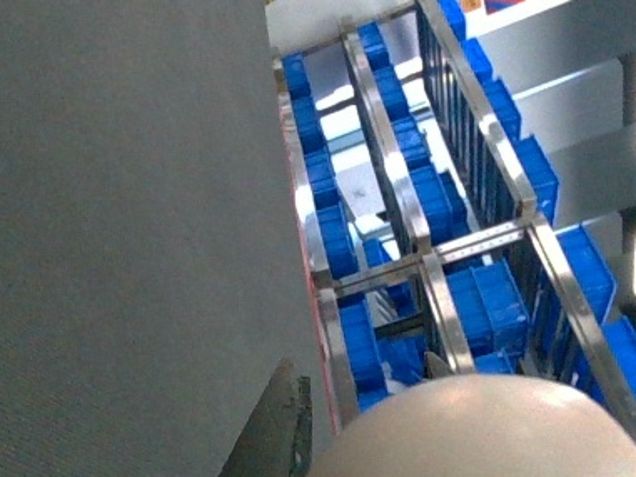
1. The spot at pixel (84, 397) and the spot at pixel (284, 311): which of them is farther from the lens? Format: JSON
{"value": "spot at pixel (284, 311)"}
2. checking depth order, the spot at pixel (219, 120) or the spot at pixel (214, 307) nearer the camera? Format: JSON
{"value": "spot at pixel (214, 307)"}
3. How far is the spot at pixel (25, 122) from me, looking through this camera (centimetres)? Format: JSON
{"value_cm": 36.3}
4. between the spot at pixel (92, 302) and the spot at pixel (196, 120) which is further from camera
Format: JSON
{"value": "spot at pixel (196, 120)"}
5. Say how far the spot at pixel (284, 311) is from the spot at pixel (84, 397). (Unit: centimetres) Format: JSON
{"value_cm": 42.9}
